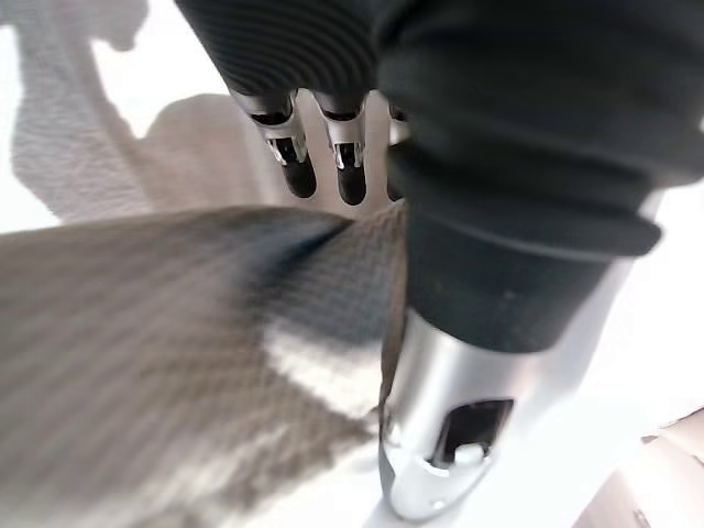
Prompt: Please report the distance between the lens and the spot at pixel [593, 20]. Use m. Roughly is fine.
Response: About 0.04 m

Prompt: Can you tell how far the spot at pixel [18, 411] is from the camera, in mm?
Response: About 49 mm

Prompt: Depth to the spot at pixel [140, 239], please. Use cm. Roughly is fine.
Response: About 7 cm

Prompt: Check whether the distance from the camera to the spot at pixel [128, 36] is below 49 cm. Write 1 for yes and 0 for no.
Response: 1

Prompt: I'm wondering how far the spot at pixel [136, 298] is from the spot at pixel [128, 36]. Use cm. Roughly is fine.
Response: About 24 cm

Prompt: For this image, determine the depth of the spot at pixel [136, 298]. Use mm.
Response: About 67 mm

